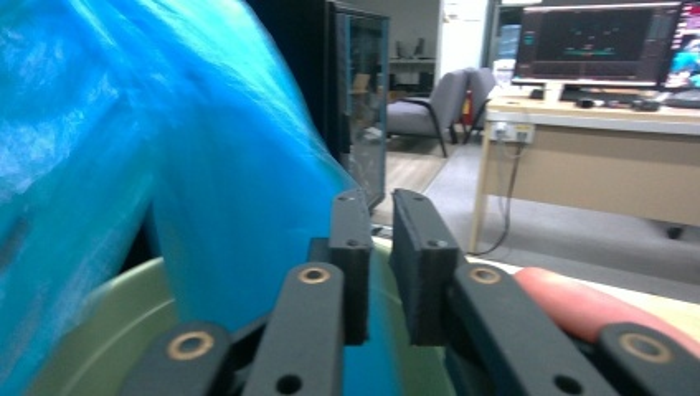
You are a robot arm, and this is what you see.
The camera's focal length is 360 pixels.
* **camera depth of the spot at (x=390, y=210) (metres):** 2.268
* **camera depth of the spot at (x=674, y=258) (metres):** 1.778
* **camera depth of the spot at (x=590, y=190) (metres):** 1.492
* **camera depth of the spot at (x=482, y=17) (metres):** 4.549
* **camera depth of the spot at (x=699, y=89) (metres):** 1.550
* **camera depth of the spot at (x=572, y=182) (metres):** 1.508
